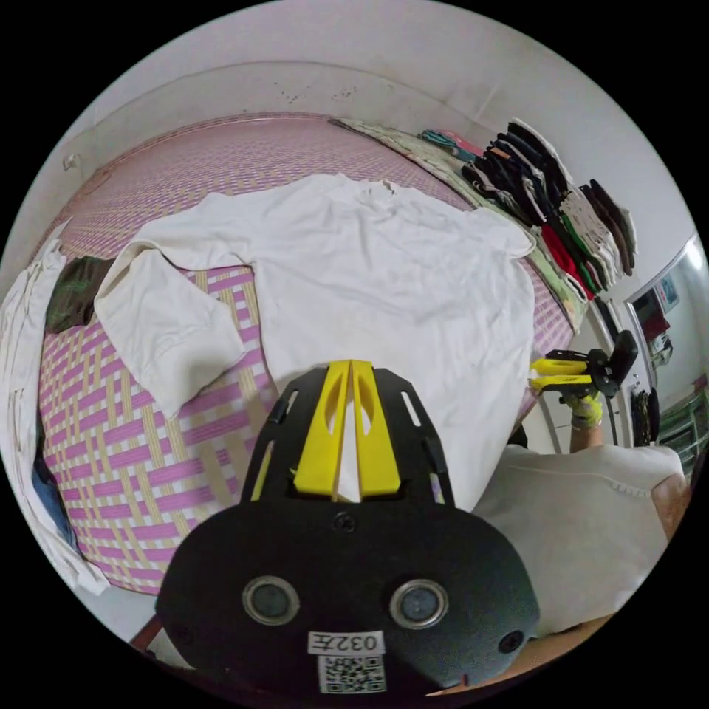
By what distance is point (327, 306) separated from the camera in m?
0.226

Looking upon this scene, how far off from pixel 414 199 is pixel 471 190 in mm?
517

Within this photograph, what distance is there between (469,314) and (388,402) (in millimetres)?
276

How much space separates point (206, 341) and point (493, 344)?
0.379 meters

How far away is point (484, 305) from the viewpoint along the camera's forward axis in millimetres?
320

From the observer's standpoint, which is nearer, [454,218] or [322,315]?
[322,315]

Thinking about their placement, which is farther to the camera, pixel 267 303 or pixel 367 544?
pixel 267 303

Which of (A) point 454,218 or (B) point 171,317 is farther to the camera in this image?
(A) point 454,218

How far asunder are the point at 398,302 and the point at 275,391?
0.602 feet

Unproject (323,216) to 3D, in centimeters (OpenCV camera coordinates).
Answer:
(-5.5, -24.5, 30.0)

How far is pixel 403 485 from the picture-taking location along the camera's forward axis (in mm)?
62

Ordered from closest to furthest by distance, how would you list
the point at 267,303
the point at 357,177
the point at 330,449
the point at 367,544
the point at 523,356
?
the point at 367,544
the point at 330,449
the point at 267,303
the point at 523,356
the point at 357,177

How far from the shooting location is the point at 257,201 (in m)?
0.277

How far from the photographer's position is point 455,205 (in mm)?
552

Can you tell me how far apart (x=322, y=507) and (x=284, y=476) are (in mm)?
19

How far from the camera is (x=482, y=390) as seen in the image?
9.62 inches

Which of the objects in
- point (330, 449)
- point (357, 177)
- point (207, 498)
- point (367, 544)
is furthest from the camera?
point (357, 177)

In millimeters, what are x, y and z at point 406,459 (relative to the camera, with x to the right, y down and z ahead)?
(18, 35, 69)

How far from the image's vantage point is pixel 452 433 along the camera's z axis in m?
0.210

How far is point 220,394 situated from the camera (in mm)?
164

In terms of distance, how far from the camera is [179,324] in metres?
0.164

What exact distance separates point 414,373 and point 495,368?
145 mm

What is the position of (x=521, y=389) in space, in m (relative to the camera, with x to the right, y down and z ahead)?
(0.266, 0.044, 0.271)
